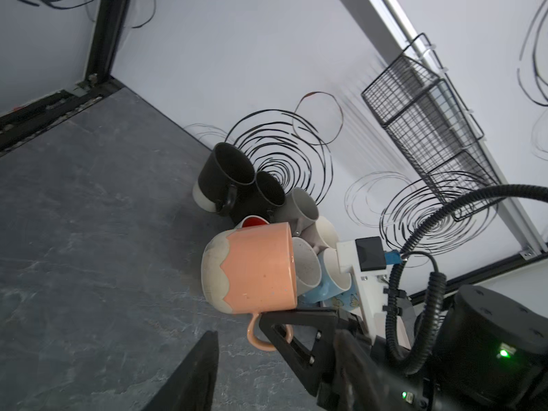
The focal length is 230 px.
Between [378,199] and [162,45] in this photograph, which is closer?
[162,45]

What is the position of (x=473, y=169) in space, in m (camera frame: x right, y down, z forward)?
(0.506, -0.085, 0.575)

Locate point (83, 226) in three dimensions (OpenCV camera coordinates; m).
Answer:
(-0.243, 0.025, 0.296)

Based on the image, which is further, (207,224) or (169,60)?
(169,60)

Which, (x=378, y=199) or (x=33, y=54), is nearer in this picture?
(x=33, y=54)

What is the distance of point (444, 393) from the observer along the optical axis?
0.180 m

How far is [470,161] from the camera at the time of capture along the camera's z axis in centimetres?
55.2

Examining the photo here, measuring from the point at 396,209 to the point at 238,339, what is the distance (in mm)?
566

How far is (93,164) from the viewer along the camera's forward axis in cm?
34.9

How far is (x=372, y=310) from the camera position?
22.8 cm

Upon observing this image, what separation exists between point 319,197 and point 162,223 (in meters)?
0.440

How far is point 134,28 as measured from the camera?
46.1 centimetres

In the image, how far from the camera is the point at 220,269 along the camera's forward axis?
0.778 feet

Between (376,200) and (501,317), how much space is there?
53.4 cm

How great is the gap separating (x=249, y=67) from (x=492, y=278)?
99.2 cm

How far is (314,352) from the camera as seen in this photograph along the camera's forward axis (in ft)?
0.723

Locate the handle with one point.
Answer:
(251, 336)

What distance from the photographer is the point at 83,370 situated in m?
0.229
